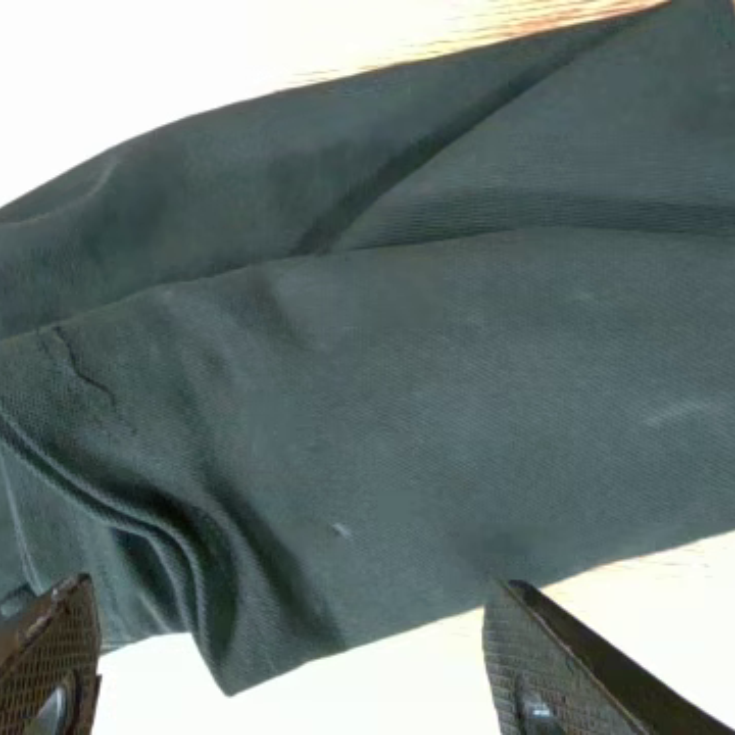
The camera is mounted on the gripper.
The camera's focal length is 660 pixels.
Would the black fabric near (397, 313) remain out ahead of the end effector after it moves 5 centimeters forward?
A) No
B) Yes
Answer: B) Yes
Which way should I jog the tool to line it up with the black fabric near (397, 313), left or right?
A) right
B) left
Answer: A) right
